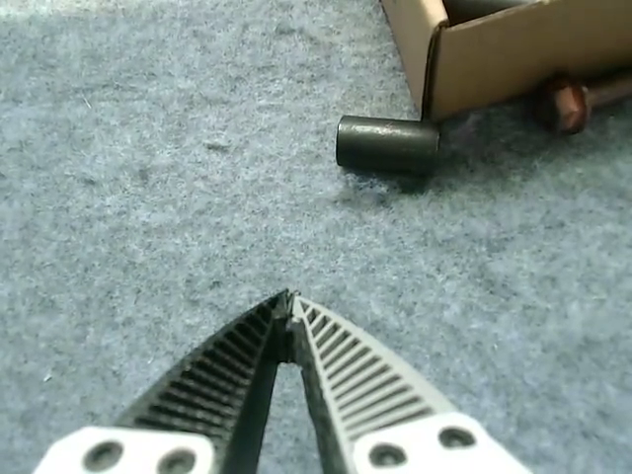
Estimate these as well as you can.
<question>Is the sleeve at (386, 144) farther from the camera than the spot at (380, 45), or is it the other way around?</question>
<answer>The more distant is the spot at (380, 45).</answer>
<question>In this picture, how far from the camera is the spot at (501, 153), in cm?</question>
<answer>Close to 15.6 cm.</answer>
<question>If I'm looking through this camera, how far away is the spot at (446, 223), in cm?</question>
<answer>It's roughly 15.4 cm from the lens.</answer>
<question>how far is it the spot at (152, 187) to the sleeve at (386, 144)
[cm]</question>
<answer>That's roughly 9.5 cm.</answer>
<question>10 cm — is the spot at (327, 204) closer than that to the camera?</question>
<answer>no</answer>
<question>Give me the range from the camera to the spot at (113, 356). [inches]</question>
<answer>6.5 in or so.</answer>
